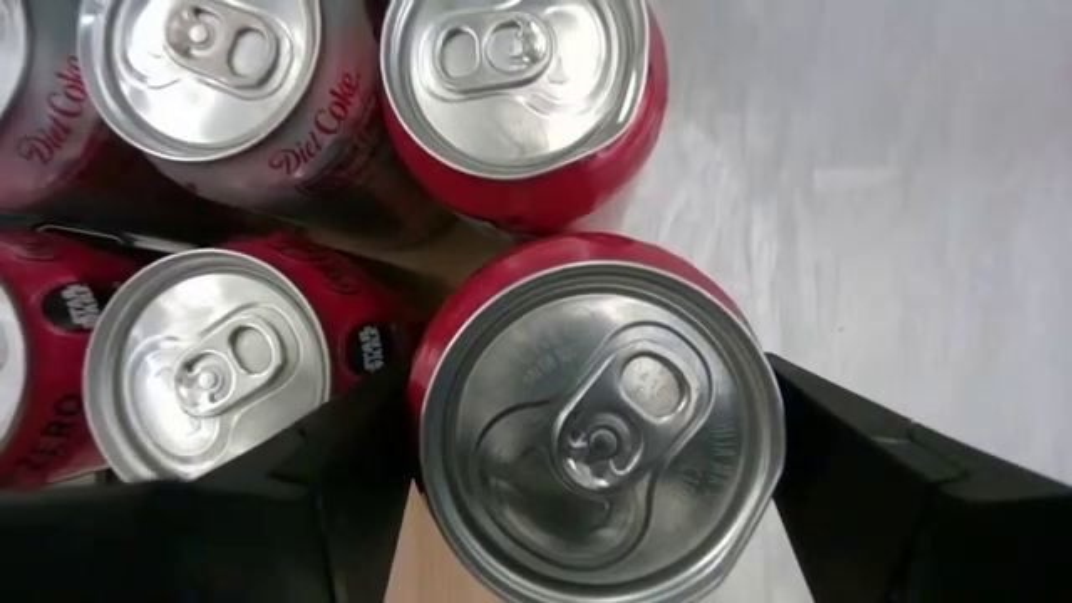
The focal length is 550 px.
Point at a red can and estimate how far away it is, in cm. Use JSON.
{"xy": [61, 277], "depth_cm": 12.4}
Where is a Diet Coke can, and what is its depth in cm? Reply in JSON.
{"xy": [237, 82], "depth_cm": 11.2}
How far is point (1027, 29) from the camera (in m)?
0.256
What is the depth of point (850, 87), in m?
0.263
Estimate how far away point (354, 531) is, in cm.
7.3
